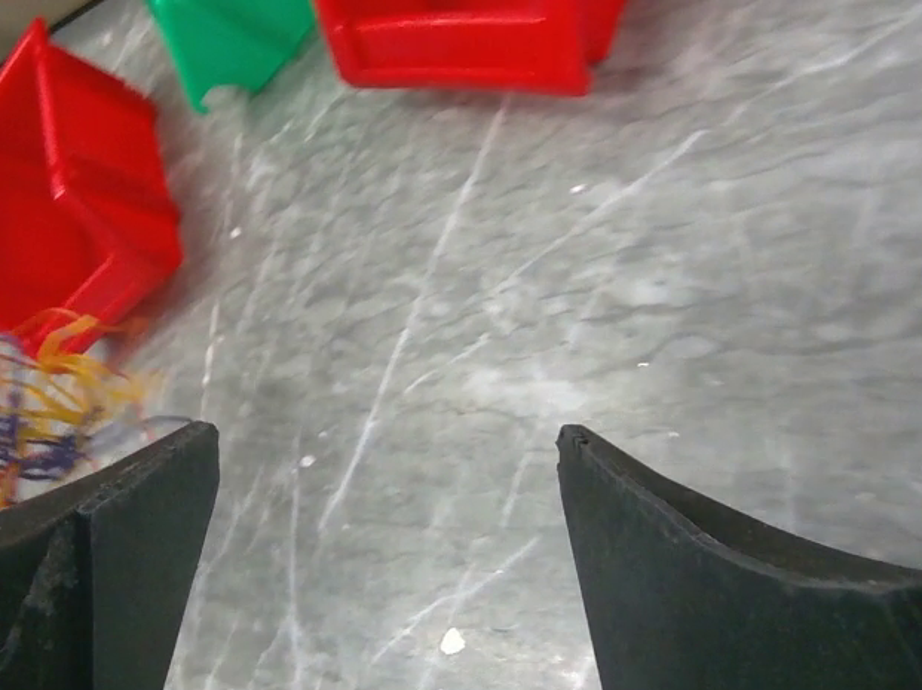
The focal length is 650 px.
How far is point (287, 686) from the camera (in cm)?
29.5
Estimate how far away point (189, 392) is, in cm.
37.0
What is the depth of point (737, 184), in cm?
21.4
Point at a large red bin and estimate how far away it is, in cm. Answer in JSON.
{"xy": [72, 189], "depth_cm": 33.5}
